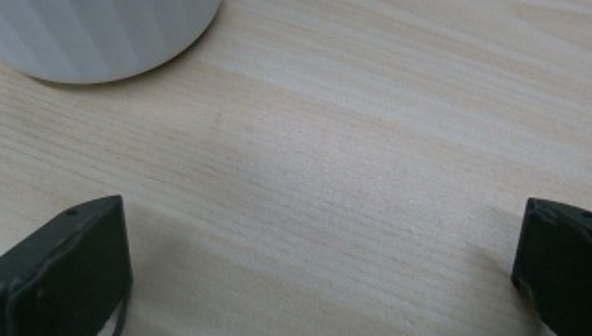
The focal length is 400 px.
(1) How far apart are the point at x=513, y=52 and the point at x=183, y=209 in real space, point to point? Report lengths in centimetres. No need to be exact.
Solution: approx. 12 centimetres
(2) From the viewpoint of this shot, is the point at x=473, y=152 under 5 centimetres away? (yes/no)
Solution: no
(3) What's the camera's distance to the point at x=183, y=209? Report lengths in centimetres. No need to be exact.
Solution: approx. 11 centimetres
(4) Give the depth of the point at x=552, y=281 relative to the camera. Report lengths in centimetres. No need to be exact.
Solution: approx. 8 centimetres
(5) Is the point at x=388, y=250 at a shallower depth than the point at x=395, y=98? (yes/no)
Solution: yes
